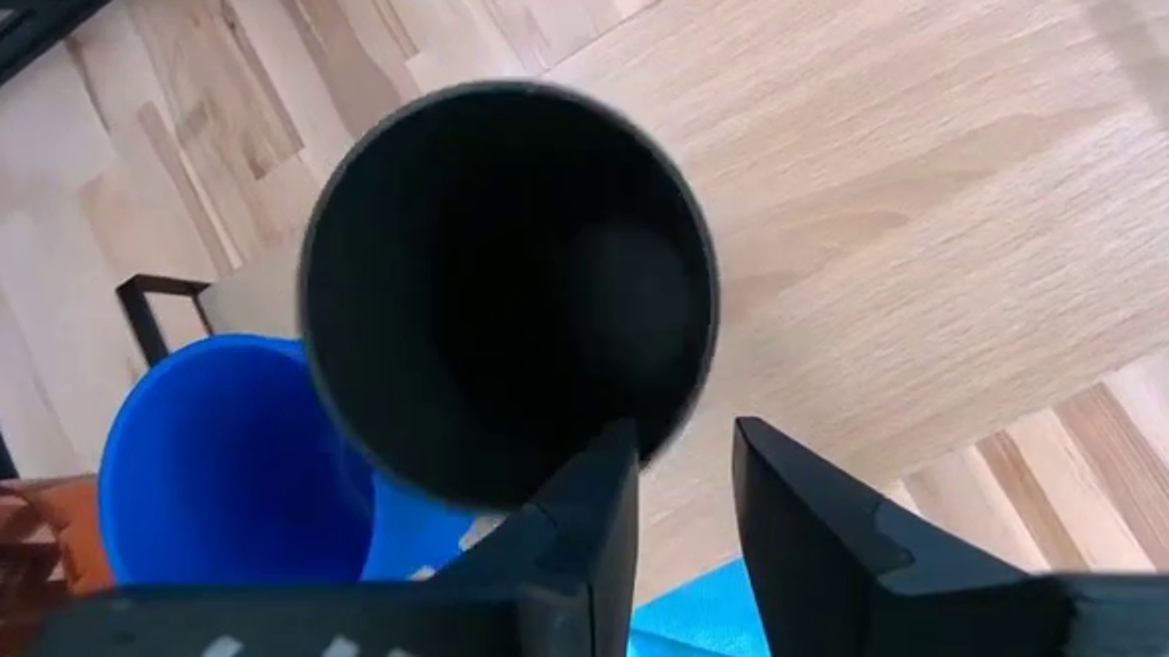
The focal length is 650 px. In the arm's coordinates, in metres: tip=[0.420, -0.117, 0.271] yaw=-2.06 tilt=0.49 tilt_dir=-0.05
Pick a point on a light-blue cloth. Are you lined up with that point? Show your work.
Light-blue cloth: at (695, 643)
Where the gripper would land: (739, 412)
Error right in the picture ≈ -0.032 m
Error up in the picture ≈ -0.131 m
Picture right, in the arm's axes = (cos(yaw), sin(yaw)) = (cos(-2.06), sin(-2.06)) = (-0.470, -0.883)
Picture up, in the arm's axes = (-sin(yaw), cos(yaw)) = (0.883, -0.470)
Move = error right × picture right + error up × picture up = -0.032 × (-0.470, -0.883) + (-0.131) × (0.883, -0.470) = (-0.101, 0.090) m
Target = tip + move = (0.420, -0.117) + (-0.101, 0.090) = (0.319, -0.027) m
Distance to move = √((-0.101)² + 0.090²) = 0.135 m
Lined up (within 0.02 m)? 0.135 ≥ 0.02, so no
